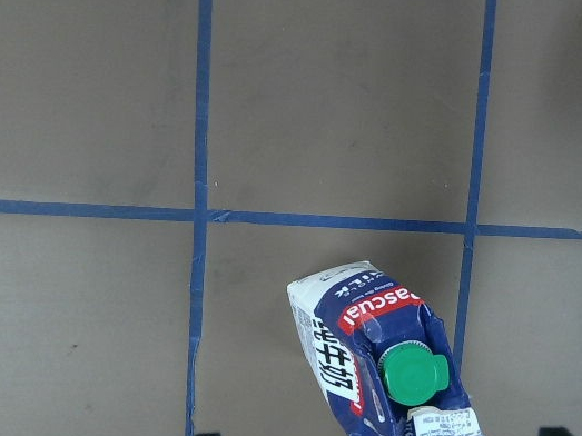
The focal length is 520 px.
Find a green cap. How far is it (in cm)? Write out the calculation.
Position in the image: (414, 374)
Edge pixels: (384, 383), (446, 362)
Span in pixels = √((446 - 384)² + (383 - 362)²) = 65 px
True span ≈ 3.5 cm
Depth = focal length · true span / span in pixels = 520 · 3.5 / 65 = 28.0 cm
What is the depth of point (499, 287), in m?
0.486
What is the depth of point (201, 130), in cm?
41.1
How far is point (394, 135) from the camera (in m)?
0.443
